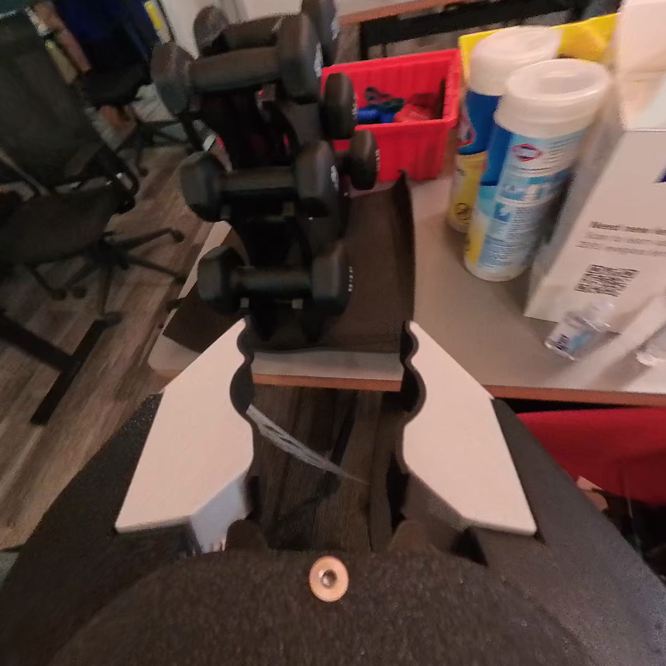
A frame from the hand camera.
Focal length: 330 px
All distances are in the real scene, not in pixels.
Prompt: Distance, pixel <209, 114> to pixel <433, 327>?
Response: ~33.5 centimeters

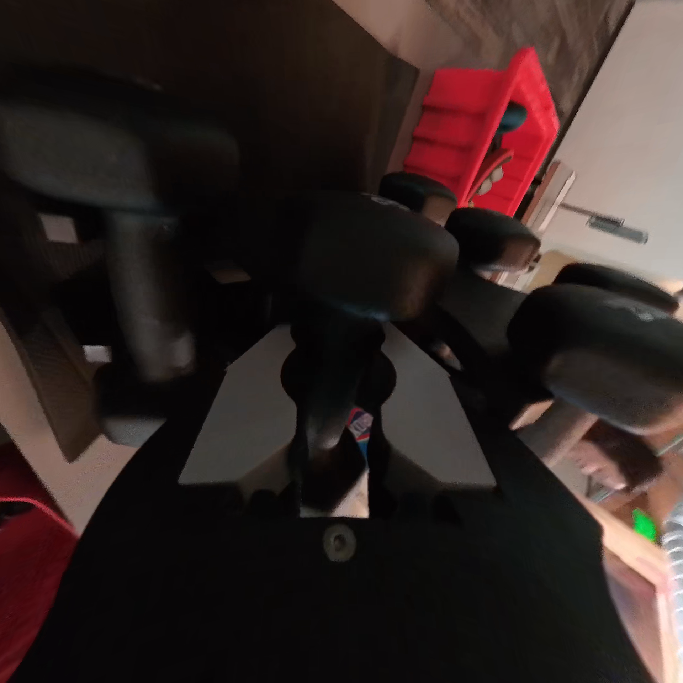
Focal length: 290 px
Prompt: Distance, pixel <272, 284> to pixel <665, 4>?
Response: ~510.3 centimeters

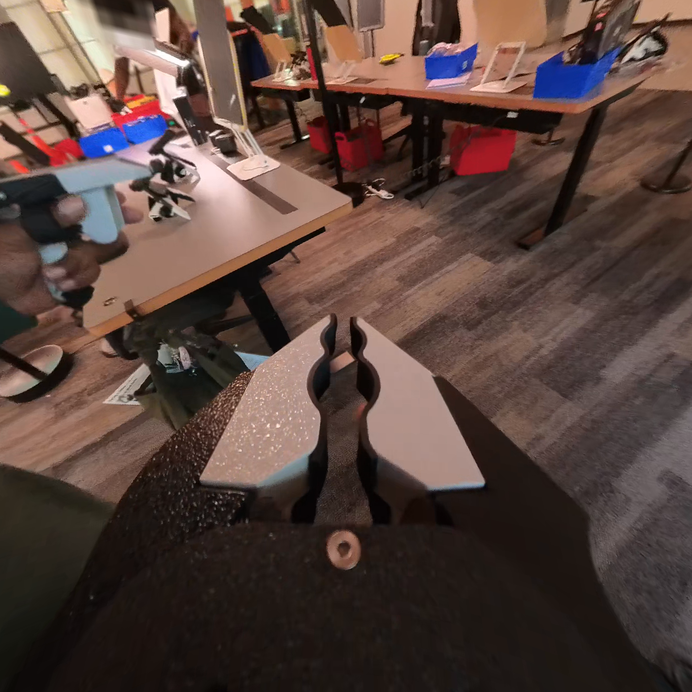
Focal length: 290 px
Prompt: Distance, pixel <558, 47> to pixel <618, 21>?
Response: ~549.3 centimeters

